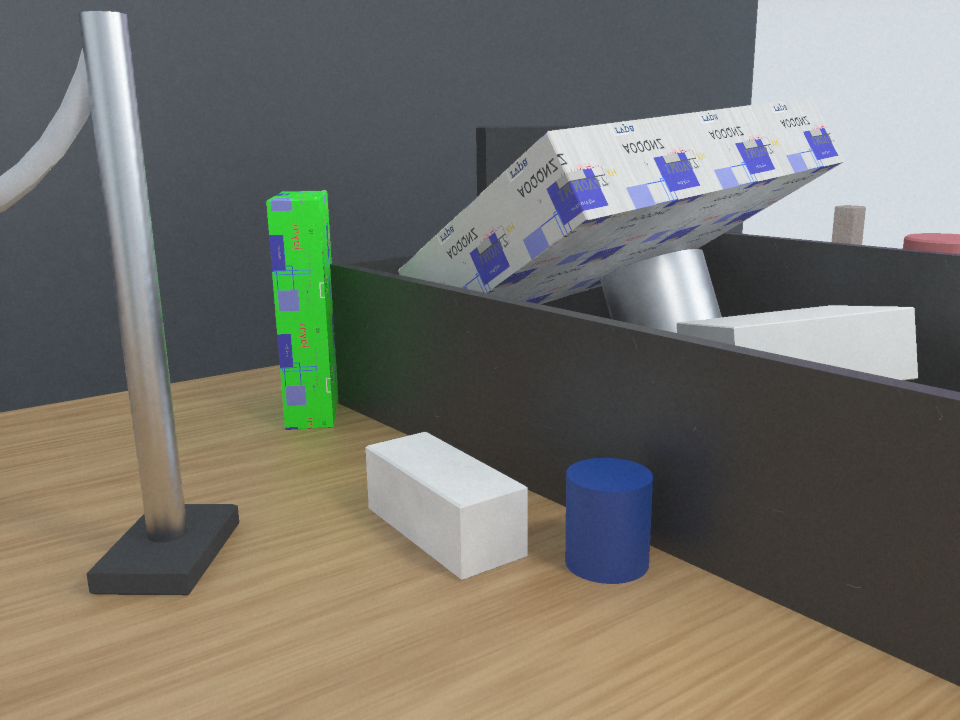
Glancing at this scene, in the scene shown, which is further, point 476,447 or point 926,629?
point 476,447

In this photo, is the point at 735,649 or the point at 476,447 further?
the point at 476,447

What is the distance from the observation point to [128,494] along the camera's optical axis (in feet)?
1.773

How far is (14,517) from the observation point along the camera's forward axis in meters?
0.510

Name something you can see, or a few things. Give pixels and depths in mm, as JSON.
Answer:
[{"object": "box", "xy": [304, 307], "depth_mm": 629}]

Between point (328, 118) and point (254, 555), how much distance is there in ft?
11.041

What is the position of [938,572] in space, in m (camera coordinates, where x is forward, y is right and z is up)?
(0.342, 0.188, -0.087)

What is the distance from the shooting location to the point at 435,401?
0.601m

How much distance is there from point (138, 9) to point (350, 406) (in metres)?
2.890

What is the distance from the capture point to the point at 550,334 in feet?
1.625

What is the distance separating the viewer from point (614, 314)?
0.721 meters

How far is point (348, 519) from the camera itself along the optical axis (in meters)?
0.501

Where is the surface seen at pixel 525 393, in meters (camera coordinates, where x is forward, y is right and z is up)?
(0.523, 0.028, -0.021)

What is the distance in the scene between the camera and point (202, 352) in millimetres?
3425

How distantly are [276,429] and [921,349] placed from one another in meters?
0.543

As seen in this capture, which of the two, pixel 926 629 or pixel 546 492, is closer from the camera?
pixel 926 629

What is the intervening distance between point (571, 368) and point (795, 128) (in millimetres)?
314

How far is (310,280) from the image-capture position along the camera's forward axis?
62.4cm
